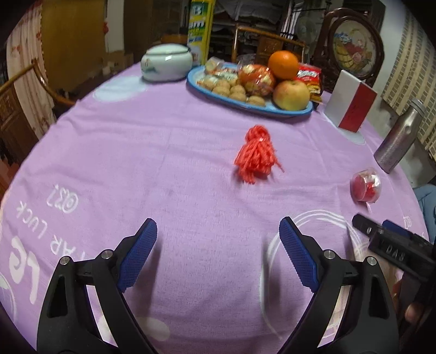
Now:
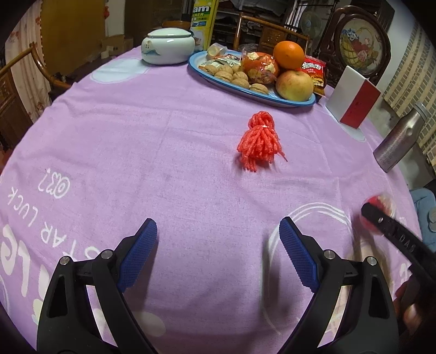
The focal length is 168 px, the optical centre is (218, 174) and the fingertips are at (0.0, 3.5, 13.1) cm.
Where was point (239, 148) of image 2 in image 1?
[237, 162]
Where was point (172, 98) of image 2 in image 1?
[172, 115]
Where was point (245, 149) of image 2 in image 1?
[242, 163]
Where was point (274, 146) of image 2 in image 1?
[270, 158]
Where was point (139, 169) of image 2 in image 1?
[143, 185]
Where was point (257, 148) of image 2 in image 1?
[254, 161]
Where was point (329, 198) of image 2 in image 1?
[328, 205]
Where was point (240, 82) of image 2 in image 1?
[237, 96]
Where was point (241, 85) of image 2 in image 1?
[238, 99]
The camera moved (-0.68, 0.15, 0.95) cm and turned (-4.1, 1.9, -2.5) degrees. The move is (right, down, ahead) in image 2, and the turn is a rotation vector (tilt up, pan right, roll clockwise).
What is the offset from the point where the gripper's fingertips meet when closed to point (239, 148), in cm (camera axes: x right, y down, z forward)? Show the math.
Same point in image 1: (237, 162)
Lens distortion: small
With the camera's turn undone = (237, 162) rotated by (4.1, -1.9, 2.5) degrees = (232, 151)
Parallax in x = 232 − 239 = -7 px, too small to triangulate
Estimated depth ≈ 16.4 cm
Right of the camera = (x − centre x) × depth / focal length = (239 − 218) × 16.4 / 168 = 2.0 cm
Down from the camera = (y − centre y) × depth / focal length = (148 − 174) × 16.4 / 168 = -2.5 cm
Offset = (right, down, depth) − fingertips = (2.0, -2.5, 16.4) − (0.0, 3.5, 13.1) = (2.0, -6.0, 3.3) cm
Between the fingers? no
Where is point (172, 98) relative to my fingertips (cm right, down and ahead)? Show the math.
Same point in image 1: (172, 115)
Lens distortion: too large to triangulate
Estimated depth ≈ 23.9 cm
Right of the camera ≈ -7.3 cm
Down from the camera ≈ -12.0 cm
Offset = (right, down, depth) − fingertips = (-7.3, -12.0, 23.9) − (0.0, 3.5, 13.1) = (-7.3, -15.5, 10.8) cm
Between the fingers? no
